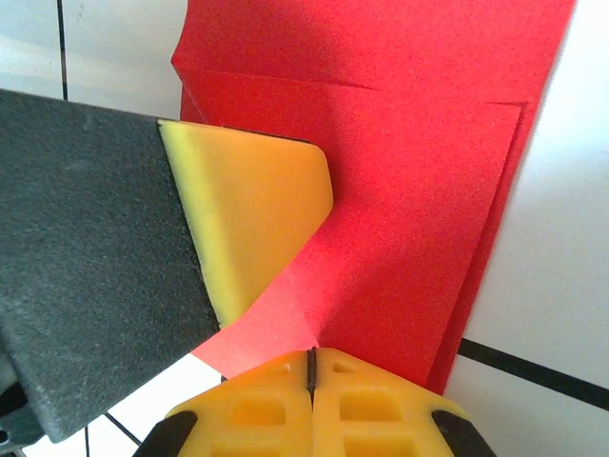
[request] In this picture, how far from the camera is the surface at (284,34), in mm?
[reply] 90 millimeters.
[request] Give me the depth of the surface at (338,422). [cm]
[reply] 6.1 centimeters.
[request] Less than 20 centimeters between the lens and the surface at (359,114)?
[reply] Yes.
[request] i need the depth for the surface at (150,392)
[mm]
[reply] 153 millimeters.
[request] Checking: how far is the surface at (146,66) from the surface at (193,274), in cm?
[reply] 9.4 centimeters.
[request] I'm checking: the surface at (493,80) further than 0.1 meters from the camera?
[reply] No.
